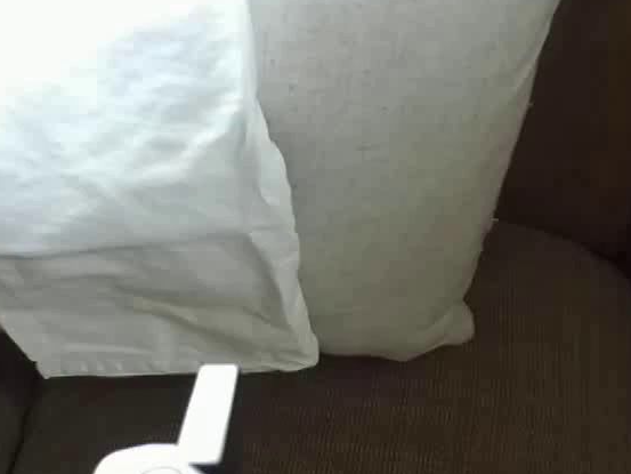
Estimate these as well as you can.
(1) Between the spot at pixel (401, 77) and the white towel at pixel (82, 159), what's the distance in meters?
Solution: Approximately 0.158m
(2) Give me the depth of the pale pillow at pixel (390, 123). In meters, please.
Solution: Approximately 0.430m
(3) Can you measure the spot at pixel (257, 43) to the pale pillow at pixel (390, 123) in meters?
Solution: Approximately 0.079m
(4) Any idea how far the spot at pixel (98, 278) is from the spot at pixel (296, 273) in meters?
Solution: Approximately 0.105m
